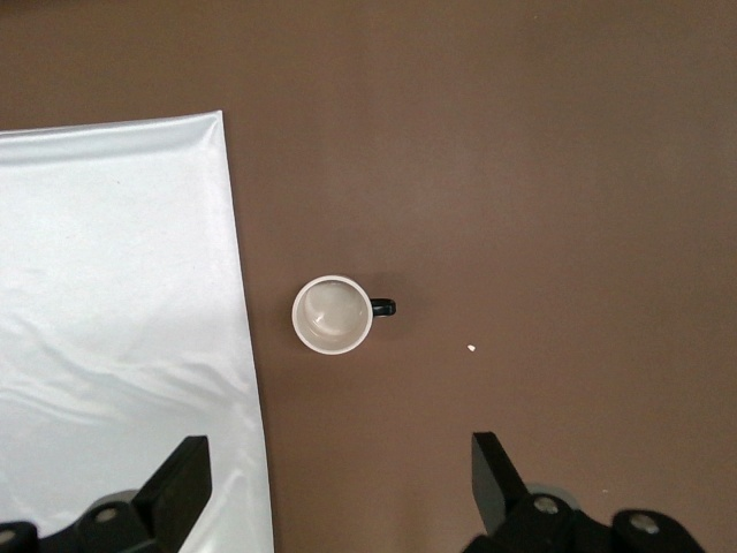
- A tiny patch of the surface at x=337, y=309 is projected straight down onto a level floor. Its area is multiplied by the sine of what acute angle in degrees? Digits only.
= 88
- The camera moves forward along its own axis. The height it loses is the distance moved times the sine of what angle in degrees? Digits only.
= 85
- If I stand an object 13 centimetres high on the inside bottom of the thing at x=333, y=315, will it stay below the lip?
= Nope.
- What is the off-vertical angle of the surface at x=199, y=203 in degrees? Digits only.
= 89
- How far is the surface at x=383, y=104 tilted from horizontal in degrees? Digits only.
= 0
